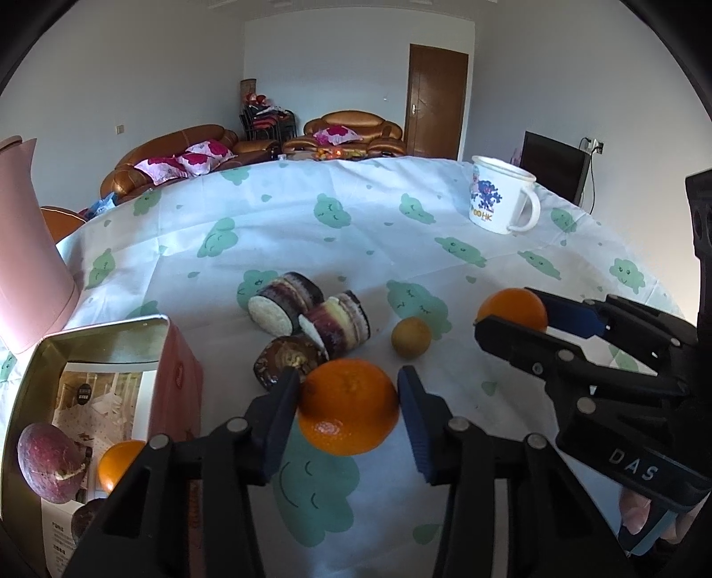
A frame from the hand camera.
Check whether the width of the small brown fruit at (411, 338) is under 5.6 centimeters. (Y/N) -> Y
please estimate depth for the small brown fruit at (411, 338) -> 16.6 centimeters
